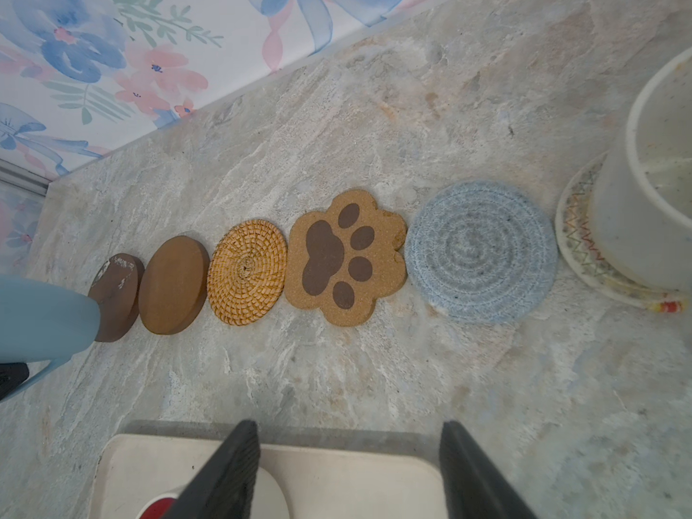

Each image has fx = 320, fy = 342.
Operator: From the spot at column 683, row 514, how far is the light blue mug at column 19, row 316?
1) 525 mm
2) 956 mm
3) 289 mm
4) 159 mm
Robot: 1
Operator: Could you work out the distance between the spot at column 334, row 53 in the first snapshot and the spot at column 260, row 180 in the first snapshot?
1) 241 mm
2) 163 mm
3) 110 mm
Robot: 2
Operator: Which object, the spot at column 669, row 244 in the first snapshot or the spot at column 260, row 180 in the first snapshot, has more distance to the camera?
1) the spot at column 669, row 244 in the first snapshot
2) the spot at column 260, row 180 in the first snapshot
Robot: 2
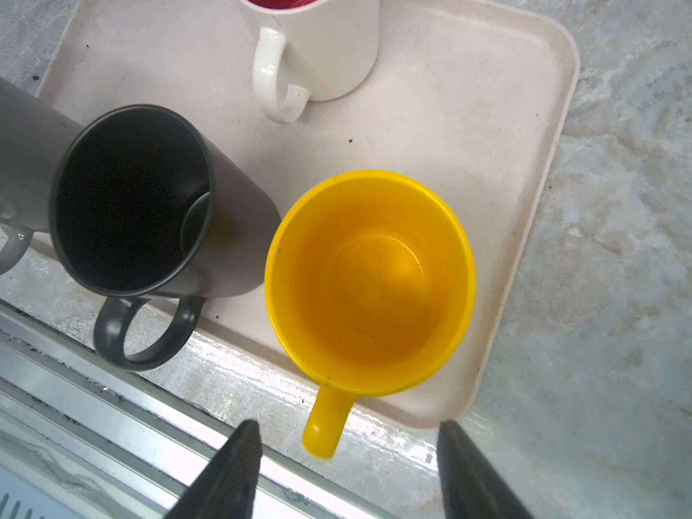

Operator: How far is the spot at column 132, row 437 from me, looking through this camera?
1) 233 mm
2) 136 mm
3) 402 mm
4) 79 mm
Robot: 1
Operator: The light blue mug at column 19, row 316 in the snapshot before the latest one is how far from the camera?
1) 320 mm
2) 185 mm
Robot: 1
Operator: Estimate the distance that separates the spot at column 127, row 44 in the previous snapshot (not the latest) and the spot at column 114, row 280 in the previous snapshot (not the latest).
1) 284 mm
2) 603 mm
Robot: 1
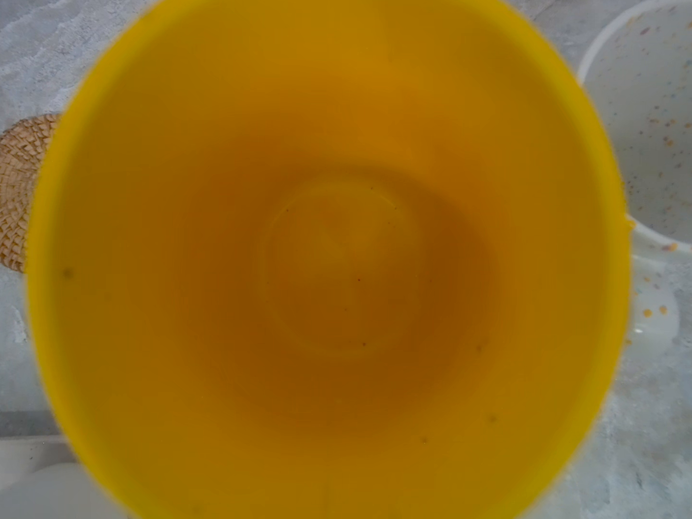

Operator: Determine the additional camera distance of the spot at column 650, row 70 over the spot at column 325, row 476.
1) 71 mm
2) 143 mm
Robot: 1
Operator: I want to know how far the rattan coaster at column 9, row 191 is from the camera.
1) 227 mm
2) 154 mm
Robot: 1
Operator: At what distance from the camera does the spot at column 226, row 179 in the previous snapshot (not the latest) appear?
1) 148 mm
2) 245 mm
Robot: 1
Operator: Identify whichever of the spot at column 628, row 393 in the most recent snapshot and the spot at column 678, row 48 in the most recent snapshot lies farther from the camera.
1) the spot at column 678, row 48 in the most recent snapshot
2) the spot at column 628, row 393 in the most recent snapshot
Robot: 2
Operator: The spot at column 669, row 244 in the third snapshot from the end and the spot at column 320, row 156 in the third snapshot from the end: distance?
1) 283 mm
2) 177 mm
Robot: 1
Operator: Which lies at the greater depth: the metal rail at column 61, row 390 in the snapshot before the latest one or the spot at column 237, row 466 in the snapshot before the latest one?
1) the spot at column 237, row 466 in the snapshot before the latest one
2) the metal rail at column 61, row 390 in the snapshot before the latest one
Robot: 2
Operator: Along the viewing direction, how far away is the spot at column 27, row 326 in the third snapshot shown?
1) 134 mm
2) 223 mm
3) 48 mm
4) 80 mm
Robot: 2
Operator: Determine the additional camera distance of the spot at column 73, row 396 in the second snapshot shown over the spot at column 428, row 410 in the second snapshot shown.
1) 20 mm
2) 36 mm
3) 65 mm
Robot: 2
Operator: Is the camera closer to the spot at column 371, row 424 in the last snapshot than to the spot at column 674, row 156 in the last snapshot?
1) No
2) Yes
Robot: 2
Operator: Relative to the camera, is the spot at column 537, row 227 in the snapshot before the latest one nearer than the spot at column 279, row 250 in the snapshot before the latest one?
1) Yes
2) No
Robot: 2
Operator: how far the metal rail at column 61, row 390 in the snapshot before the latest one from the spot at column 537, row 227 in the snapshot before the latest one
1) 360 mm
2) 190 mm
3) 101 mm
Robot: 1
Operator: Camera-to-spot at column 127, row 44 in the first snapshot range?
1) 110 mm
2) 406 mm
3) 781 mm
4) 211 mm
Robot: 2
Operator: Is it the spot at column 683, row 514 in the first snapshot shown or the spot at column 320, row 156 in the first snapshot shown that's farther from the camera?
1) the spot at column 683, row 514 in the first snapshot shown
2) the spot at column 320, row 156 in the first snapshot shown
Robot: 2
